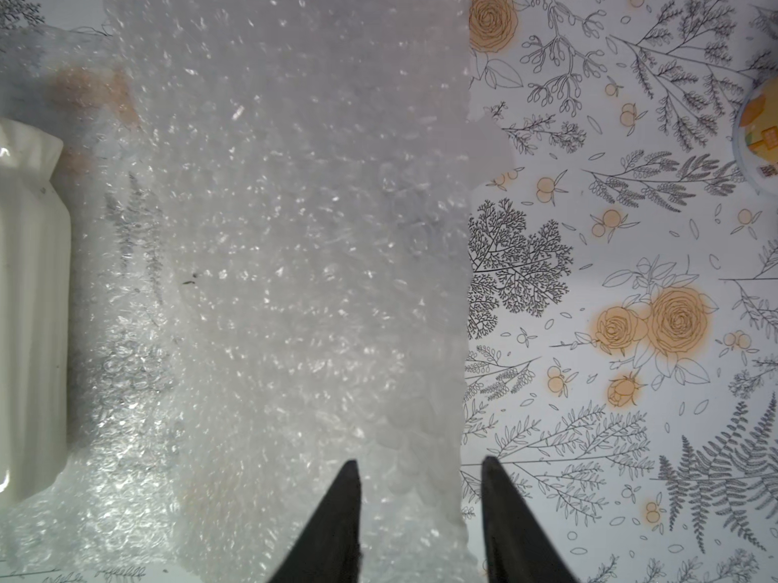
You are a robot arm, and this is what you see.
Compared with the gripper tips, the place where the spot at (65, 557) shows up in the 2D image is lower.
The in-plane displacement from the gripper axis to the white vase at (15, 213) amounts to 0.237 m to the left and 0.034 m up.
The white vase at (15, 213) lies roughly 0.272 m from the fingertips.
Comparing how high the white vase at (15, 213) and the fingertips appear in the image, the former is higher.
